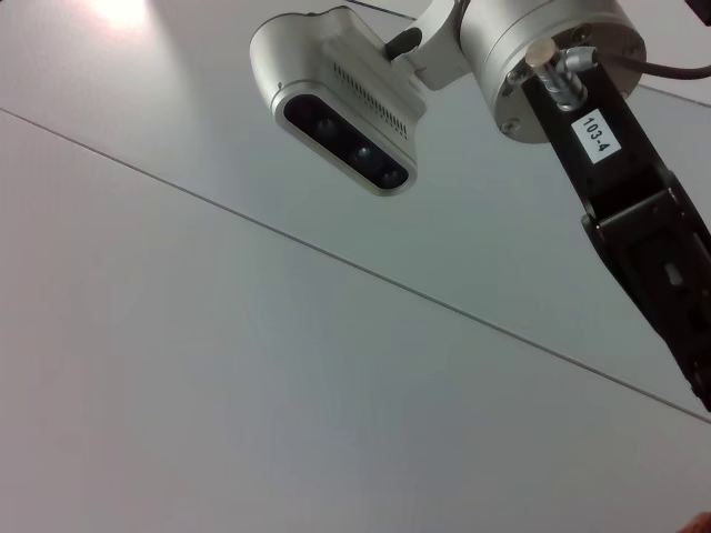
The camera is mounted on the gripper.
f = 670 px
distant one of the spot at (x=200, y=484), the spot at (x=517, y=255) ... the spot at (x=517, y=255)
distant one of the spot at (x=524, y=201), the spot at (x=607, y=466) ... the spot at (x=524, y=201)
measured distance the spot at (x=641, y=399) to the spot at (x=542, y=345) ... 0.078m
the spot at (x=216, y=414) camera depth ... 0.512m
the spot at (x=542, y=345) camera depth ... 0.529m
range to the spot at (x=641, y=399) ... 0.501m
